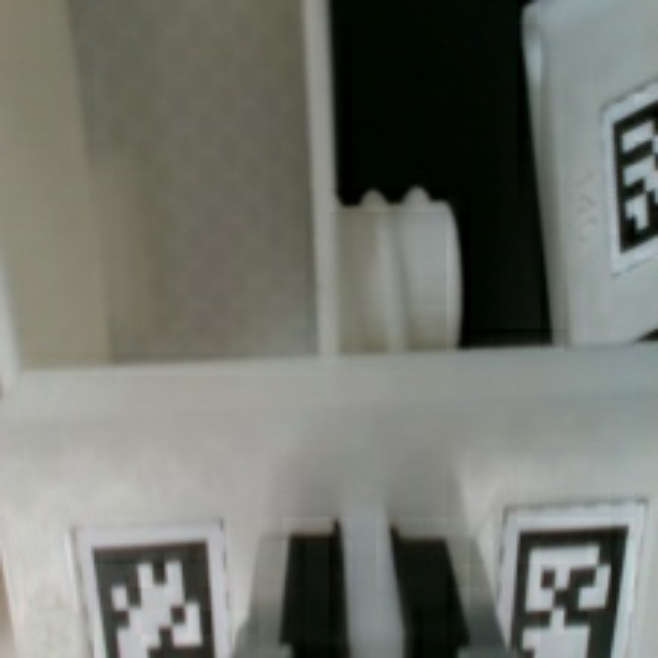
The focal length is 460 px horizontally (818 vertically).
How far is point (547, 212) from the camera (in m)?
0.124
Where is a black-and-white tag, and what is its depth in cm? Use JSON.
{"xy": [148, 591], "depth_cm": 7.5}
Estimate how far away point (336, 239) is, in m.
0.085
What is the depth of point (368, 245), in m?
0.084
